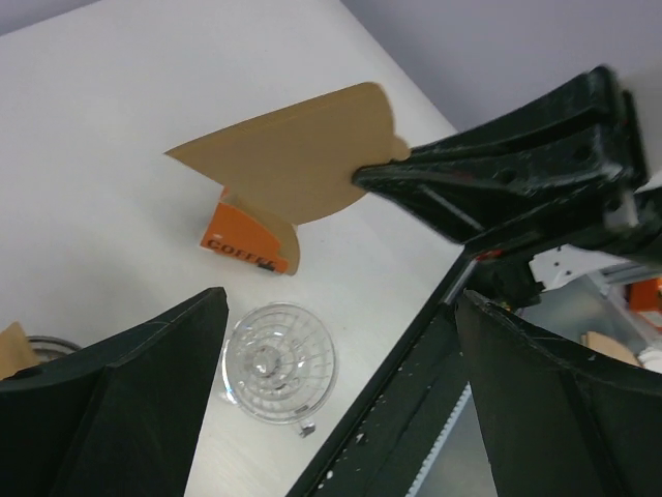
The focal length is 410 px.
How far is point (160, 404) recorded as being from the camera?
0.098 meters

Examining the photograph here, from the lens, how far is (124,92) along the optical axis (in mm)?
588

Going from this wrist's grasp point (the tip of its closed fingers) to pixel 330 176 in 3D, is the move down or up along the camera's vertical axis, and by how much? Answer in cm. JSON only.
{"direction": "up", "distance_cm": 6.1}

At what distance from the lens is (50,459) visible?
6.4cm

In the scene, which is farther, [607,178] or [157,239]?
[157,239]

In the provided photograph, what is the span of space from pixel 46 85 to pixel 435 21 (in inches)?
26.95

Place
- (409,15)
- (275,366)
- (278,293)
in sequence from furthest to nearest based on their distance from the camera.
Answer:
(409,15) > (278,293) > (275,366)

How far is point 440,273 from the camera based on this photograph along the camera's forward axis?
2.398 feet

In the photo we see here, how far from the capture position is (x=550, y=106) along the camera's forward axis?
19.1cm

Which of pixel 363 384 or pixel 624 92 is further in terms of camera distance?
pixel 363 384

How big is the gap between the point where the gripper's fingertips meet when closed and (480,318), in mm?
51

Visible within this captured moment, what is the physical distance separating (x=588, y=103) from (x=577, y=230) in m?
0.061

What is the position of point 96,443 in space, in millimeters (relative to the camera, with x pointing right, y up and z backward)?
(-44, -35, -73)

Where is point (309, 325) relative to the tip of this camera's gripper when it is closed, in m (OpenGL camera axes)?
(-0.026, -0.054, -0.238)

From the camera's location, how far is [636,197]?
210 mm

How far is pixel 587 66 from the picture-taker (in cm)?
69.3

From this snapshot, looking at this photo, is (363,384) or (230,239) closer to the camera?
(230,239)

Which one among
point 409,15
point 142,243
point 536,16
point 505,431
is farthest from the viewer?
point 409,15

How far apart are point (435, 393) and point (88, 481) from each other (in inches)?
25.12

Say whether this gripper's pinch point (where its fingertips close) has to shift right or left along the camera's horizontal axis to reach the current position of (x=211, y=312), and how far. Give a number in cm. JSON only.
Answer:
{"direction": "left", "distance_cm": 4.2}

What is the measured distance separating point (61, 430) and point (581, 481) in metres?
0.090

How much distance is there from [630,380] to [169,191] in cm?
59.0

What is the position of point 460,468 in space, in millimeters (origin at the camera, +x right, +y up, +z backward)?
(195, -343, -627)

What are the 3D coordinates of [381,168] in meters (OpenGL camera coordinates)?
(0.024, 0.044, -0.220)

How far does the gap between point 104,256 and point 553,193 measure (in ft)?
1.691

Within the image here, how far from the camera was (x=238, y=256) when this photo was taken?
0.566 m

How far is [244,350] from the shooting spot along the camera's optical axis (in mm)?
363
